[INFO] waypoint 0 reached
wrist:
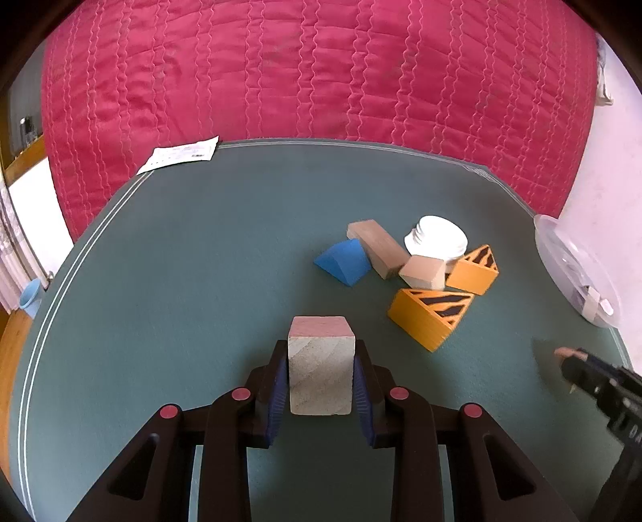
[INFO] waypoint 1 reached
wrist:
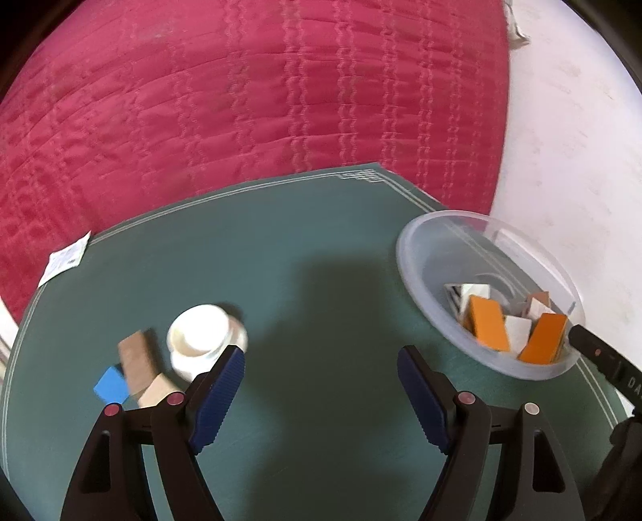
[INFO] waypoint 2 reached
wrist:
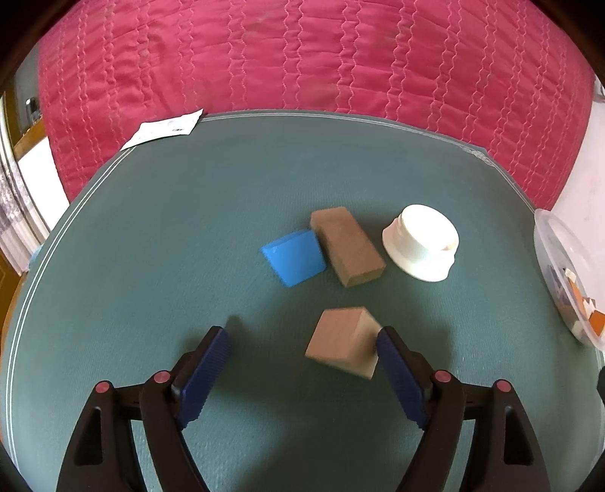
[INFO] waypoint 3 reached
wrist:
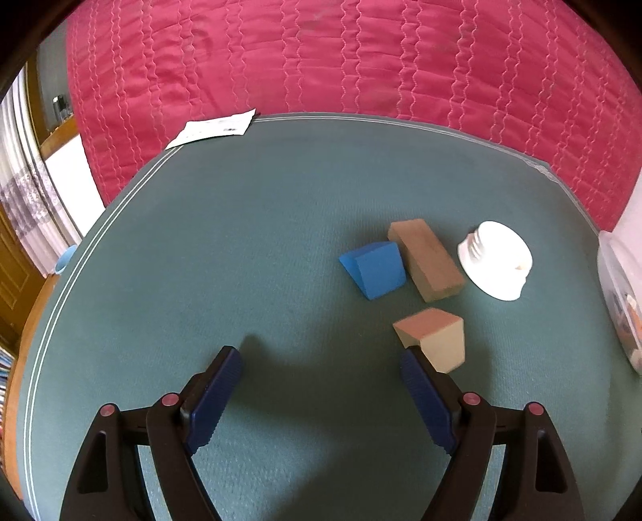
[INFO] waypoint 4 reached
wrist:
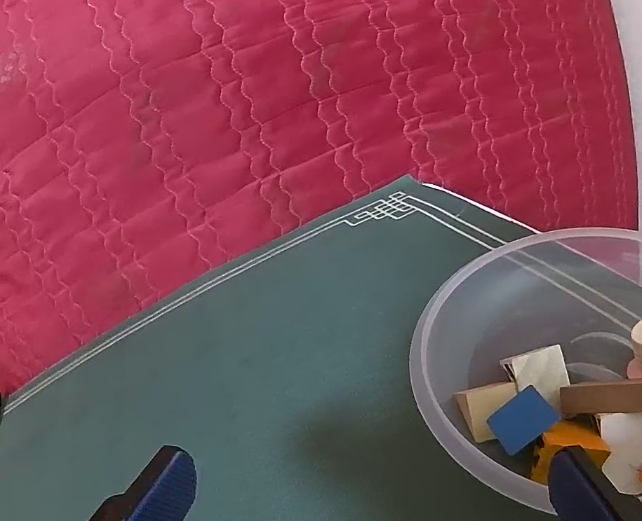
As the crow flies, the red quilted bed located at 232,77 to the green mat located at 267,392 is 35.1 cm.
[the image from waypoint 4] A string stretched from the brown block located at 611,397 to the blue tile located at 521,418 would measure 4.5 cm.
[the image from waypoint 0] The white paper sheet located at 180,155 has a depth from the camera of 34.8 cm.
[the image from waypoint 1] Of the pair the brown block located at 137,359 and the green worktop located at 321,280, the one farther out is the green worktop.
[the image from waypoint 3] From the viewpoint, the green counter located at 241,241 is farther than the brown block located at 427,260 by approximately 3.2 cm.
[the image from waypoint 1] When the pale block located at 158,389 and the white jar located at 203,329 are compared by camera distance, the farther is the white jar.
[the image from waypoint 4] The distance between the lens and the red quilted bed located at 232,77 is 46.1 cm.
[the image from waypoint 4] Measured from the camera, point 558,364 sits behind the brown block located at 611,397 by 3.8 cm.
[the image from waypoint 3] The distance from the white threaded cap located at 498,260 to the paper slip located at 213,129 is 43.3 cm.
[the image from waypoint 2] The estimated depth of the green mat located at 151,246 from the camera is 15.9 cm.
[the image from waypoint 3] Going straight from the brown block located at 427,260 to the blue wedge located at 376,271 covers 3.6 cm.
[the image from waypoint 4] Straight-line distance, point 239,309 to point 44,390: 28.4 cm.
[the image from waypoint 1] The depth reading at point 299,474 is 11.4 cm.
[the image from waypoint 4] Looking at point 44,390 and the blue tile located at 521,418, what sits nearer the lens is the blue tile located at 521,418.
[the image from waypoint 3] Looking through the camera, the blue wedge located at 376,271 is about 14.0 cm away.
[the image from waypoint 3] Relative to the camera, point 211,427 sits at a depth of 7.1 cm.
